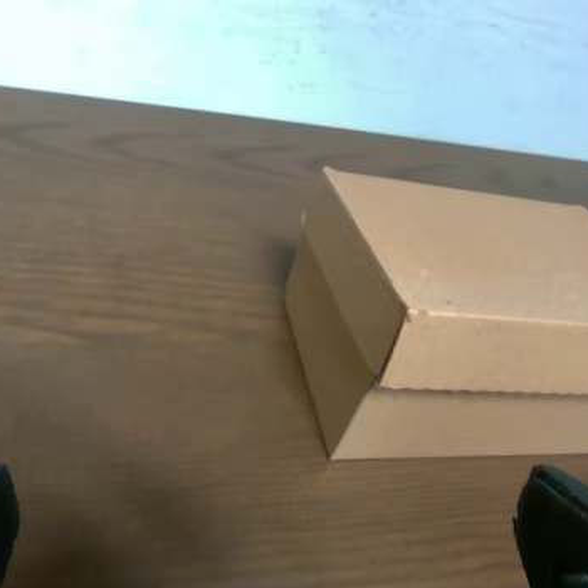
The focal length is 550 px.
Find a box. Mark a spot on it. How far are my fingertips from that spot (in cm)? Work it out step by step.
Where the fingertips would meet: pixel (256, 496), depth ≈ 9.5 cm
Box: pixel (503, 336), depth ≈ 23.4 cm
Forward = object depth - fingertip depth = 23.4 - 9.5 = 13.9 cm
Right of the fingertips ≈ 10.5 cm
Down from the fingertips ≈ -1.9 cm
Straight-line distance = √(forward² + right² + down²) = √(13.9² + 10.5² + (-1.9)²) = 17.5 cm
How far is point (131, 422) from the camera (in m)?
0.28
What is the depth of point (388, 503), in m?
0.28
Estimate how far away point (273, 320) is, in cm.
36.3
